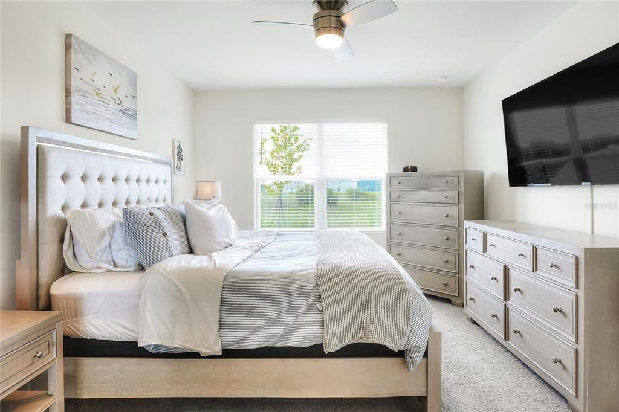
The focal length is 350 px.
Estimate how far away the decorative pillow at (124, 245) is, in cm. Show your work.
Endpoints: (113, 222), (134, 270)
Physical size ≈ 31.3 cm
Size in pixels = sqrt((134 - 113)^2 + (270 - 222)^2) = 52 px
Depth = focal length * physical size / size in pixels = 350 * 31.3 / 52 = 210.7 cm
